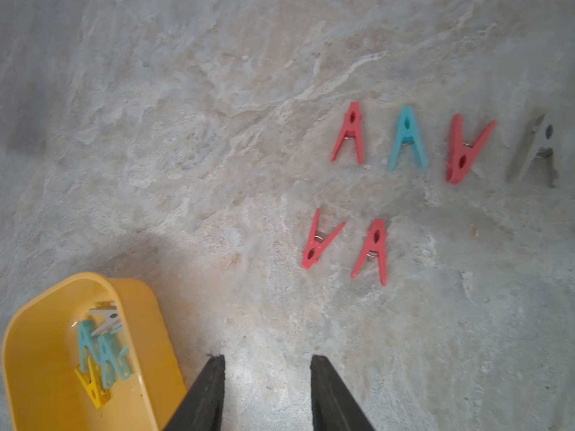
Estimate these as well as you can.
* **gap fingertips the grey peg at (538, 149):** 26.1 centimetres
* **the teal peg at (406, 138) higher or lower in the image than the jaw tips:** Higher
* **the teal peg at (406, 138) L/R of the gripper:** Right
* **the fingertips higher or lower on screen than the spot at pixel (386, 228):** Lower
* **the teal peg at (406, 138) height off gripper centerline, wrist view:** Up by 5.7 centimetres
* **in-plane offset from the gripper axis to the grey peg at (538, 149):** Right by 21.5 centimetres, up by 5.4 centimetres
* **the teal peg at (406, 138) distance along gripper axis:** 17.0 centimetres
